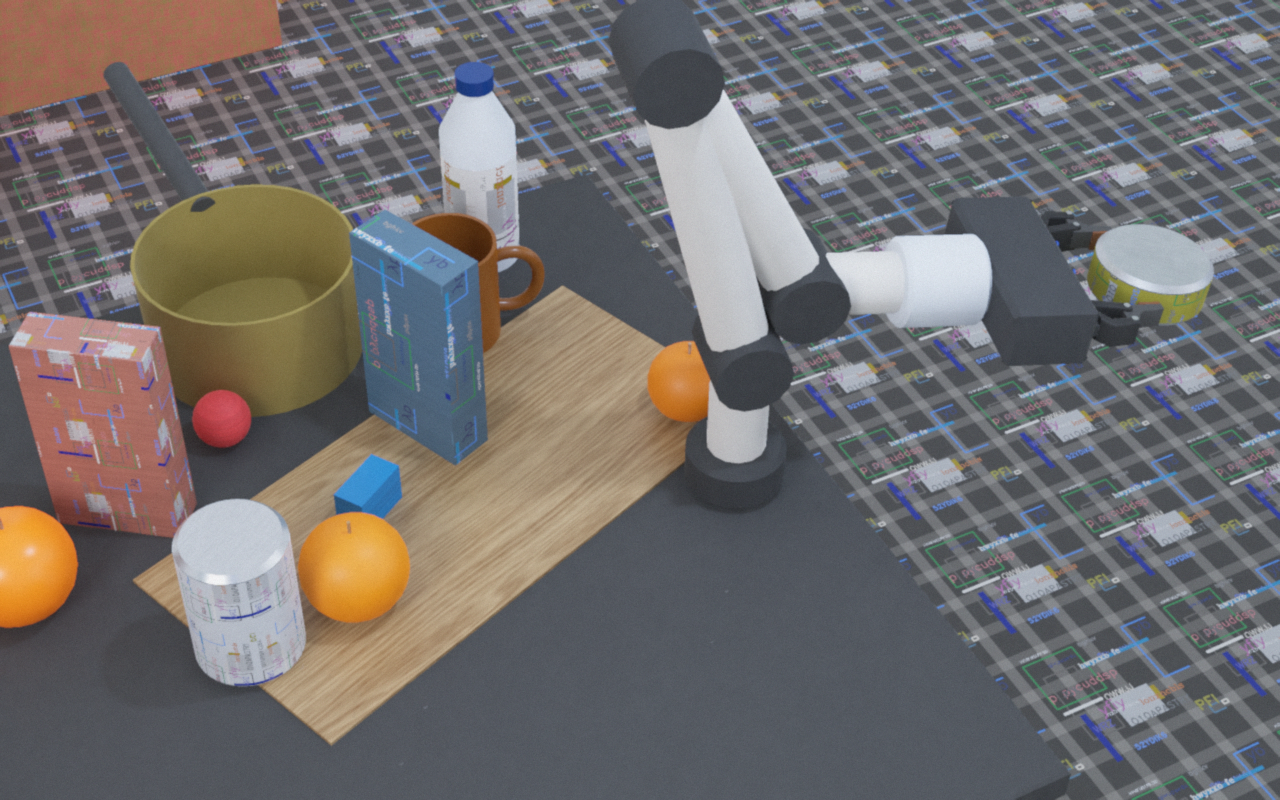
[request] Please tell me the depth of the can at (1151, 270) as seen from the camera. Measure in metres.
[reply] 1.37 meters.
[request] the depth at the spot at (41, 443) in metres?
[reply] 1.33 meters.
[request] Tell me how far into the scene the bottle at (480, 156) sits, measured from the camera. Measure in metres.
[reply] 1.52 meters.
[request] How far is the block at (370, 489) from me, looking through this camera in metres?
[reply] 1.37 meters.
[request] Compute the depth of the ball at (221, 418) in camera coordinates. Measure in metres.
[reply] 1.42 meters.
[request] Roughly how far is the bottle at (480, 156) from the ball at (221, 418) in the actual scene in metres?
[reply] 0.29 meters.
[request] i need the depth for the spot at (21, 698)
Measure in metres.
[reply] 1.28 meters.
[request] What's the depth to the spot at (491, 158) in metres?
[reply] 1.52 meters.
